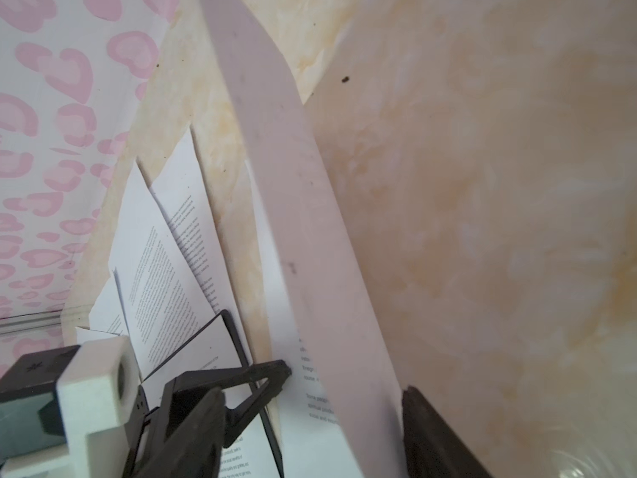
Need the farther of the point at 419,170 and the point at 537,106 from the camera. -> the point at 419,170
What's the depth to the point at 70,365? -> 12.2cm
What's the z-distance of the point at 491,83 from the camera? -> 13.7cm
